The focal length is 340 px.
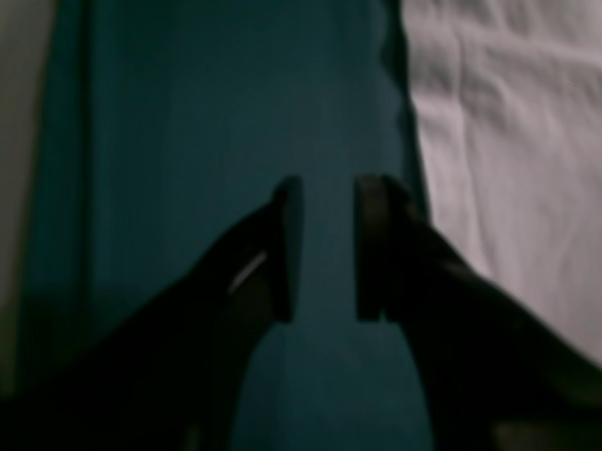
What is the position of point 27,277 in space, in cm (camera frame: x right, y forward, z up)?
(-13.3, 18.2, -2.6)

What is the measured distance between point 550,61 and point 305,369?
0.24m

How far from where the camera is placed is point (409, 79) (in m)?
0.20

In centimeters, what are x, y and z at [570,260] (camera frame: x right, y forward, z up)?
(15.9, 18.4, -2.1)

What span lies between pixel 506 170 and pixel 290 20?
156mm

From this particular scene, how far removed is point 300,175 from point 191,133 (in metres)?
0.06

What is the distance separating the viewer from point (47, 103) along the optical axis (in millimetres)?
196

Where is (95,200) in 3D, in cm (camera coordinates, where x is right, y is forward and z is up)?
(-10.5, 18.8, 1.3)

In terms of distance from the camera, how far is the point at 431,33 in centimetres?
20.3

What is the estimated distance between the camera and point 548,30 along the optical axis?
0.666 ft

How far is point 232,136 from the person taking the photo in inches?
7.63

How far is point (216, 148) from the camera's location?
19.3 centimetres

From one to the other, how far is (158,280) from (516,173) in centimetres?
20.8

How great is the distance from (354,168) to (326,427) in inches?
5.44

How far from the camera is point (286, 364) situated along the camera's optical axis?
176 millimetres

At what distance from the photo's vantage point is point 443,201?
187mm

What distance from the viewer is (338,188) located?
190 mm

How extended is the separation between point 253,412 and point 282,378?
22 millimetres
